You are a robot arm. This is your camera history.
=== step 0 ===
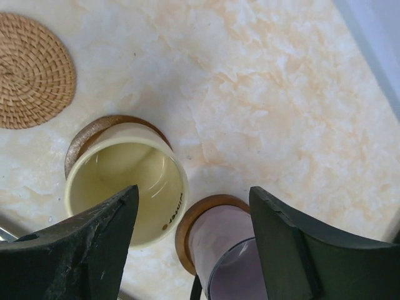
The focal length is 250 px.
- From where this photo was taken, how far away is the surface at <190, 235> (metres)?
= 0.283
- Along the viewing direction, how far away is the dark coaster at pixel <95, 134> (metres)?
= 0.239
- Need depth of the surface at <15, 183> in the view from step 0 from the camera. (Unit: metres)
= 0.234
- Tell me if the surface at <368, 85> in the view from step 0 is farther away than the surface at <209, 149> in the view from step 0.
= Yes
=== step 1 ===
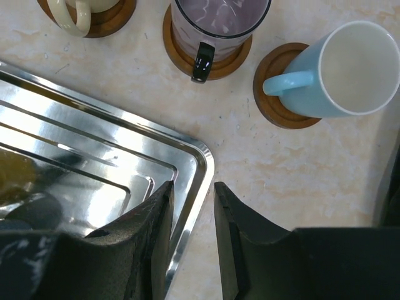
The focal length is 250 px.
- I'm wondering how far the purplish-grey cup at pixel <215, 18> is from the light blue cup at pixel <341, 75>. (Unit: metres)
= 0.159
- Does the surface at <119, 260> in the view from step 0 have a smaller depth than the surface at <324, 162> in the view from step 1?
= Yes
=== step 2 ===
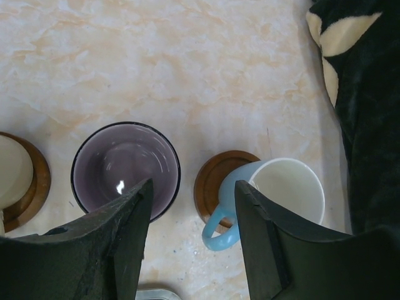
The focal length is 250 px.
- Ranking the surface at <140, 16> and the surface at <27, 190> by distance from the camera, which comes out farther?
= surface at <140, 16>
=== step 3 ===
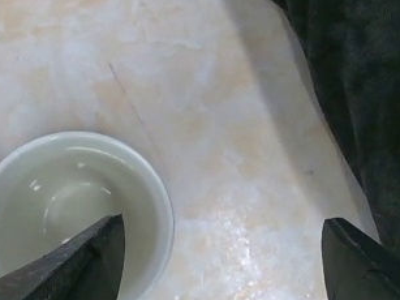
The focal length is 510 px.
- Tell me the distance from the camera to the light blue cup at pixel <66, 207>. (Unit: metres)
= 0.321
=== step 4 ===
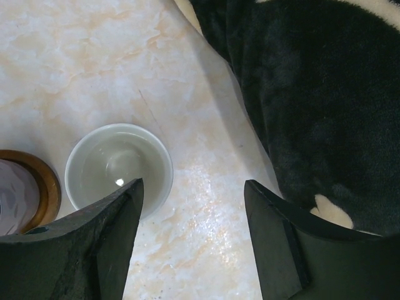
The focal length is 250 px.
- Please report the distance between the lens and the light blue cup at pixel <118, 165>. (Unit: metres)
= 0.298
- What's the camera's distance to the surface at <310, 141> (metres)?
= 0.218
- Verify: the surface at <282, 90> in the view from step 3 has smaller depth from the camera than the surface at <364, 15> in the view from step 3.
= No
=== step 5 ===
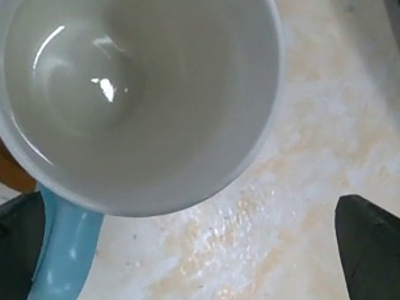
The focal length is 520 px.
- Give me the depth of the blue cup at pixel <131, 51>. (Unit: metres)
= 0.236
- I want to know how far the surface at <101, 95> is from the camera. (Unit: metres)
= 0.240
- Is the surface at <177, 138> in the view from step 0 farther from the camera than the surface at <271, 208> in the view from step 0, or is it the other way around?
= surface at <177, 138> in the view from step 0
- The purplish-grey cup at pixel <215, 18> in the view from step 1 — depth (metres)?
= 0.289
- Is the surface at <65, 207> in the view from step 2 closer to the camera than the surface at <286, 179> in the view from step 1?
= Yes
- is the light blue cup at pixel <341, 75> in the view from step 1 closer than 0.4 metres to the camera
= Yes
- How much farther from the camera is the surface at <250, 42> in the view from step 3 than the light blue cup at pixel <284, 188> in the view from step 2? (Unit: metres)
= 0.087
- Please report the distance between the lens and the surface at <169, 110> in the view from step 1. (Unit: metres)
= 0.300
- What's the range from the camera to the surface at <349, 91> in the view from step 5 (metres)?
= 0.288
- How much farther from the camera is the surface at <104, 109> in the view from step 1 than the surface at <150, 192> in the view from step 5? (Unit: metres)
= 0.133
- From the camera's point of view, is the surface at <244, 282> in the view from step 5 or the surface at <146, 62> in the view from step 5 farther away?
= surface at <244, 282> in the view from step 5
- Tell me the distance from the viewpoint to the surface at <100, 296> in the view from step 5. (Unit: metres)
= 0.247
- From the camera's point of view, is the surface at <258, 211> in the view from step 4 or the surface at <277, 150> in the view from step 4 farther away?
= surface at <277, 150> in the view from step 4
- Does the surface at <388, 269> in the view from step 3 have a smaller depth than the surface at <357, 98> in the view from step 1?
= Yes
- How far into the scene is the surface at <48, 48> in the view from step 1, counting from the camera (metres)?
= 0.275
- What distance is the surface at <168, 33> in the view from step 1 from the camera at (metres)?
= 0.285
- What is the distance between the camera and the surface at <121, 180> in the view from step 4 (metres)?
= 0.297
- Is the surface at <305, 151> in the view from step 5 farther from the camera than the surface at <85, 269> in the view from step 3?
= Yes
